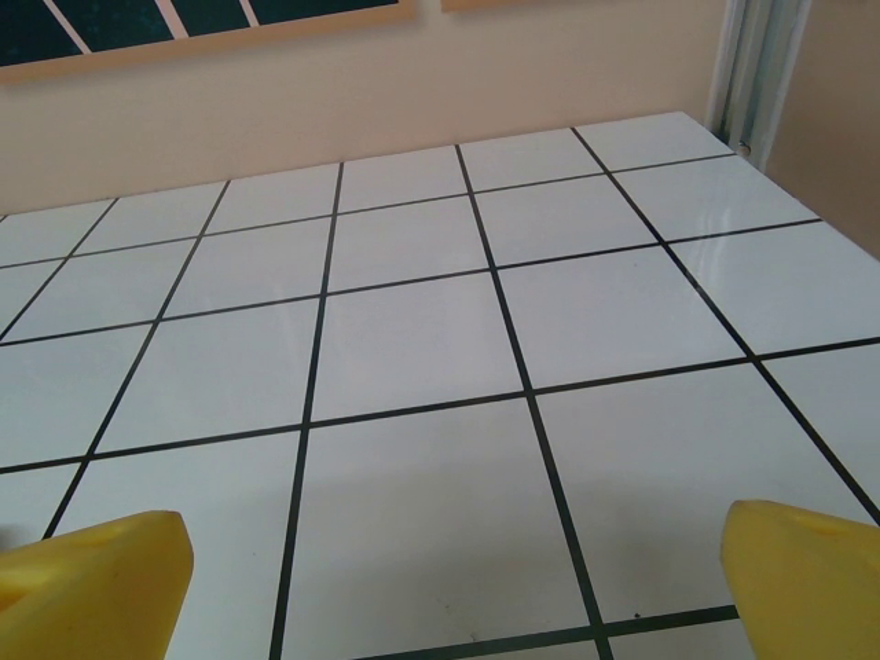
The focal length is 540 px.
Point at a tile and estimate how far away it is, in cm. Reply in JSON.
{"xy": [432, 539], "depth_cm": 19.2}
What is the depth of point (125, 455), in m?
0.240
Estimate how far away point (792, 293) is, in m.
0.267
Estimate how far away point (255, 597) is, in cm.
18.3
